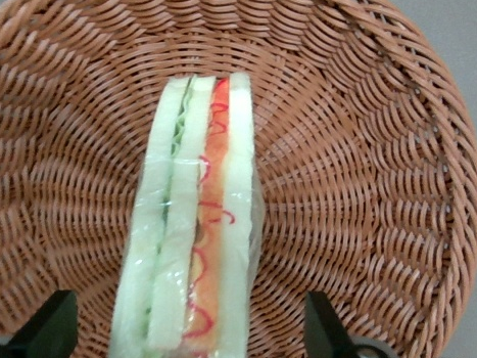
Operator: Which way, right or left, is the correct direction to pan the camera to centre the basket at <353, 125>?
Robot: right
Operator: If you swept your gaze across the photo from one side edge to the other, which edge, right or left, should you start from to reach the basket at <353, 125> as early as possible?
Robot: right
